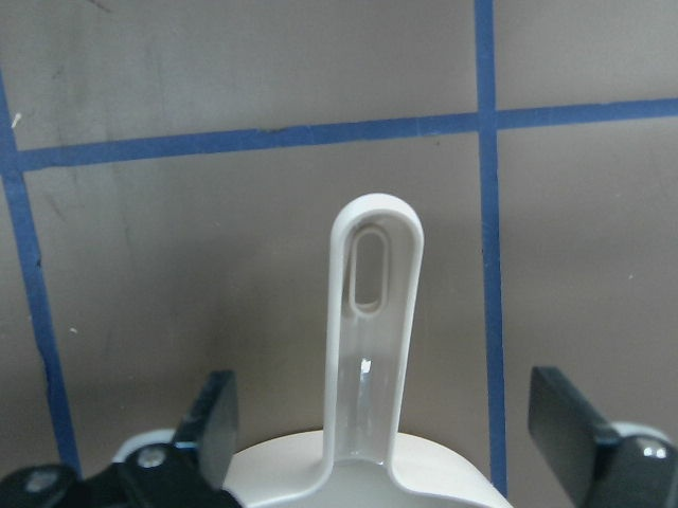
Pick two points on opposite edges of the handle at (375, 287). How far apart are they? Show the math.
True span ≈ 12.9 cm
Edge pixels: (368, 459), (379, 194)
Span in the image = √((379 − 368)² + (459 − 194)²) = 265 px
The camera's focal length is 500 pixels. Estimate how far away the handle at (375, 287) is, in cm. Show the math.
Distance from the camera = focal length × true span / span in the image = 500 × 12.9 / 265 = 24.3 cm
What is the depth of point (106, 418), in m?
0.265
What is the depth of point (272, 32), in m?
0.241
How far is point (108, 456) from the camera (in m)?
0.269
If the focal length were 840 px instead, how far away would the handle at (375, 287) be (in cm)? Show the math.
Distance from the camera = focal length × true span / span in the image = 840 × 12.9 / 265 = 40.9 cm
